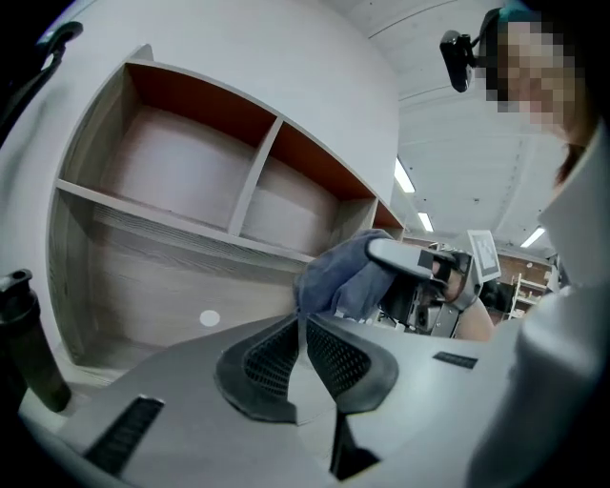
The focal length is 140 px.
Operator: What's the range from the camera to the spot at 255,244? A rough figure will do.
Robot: 21 cm
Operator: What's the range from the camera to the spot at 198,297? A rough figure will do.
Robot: 28 cm
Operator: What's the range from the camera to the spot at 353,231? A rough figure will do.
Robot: 40 cm
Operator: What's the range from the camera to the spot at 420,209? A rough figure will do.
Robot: 296 cm
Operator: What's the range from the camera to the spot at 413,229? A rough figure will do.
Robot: 373 cm
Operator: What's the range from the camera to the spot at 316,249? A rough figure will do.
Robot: 45 cm
